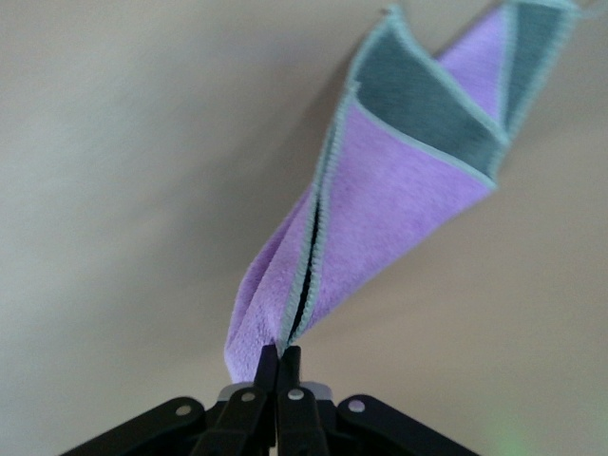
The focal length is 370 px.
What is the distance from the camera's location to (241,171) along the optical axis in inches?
9.87

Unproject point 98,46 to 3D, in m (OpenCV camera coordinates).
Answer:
(-0.122, -0.108, 0.213)

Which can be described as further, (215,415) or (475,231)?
(475,231)

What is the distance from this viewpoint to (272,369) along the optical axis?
0.14 meters

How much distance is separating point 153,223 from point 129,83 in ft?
0.34

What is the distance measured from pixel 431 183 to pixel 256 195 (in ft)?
0.39

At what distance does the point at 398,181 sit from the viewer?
214mm

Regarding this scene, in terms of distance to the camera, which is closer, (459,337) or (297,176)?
(297,176)

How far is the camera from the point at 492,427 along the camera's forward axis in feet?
1.29

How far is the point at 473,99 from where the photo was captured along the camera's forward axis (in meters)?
0.21

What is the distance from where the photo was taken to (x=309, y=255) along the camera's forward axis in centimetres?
17.1

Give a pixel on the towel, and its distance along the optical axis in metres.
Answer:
(400,191), 0.215 metres

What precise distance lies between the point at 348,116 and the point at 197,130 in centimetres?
9.9

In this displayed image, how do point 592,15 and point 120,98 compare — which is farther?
point 120,98

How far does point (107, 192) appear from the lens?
27.0 cm

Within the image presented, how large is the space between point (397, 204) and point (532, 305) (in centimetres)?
16.9

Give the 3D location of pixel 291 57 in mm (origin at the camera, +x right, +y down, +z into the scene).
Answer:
(-9, -98, 208)

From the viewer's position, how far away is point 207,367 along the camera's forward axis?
37.9 centimetres
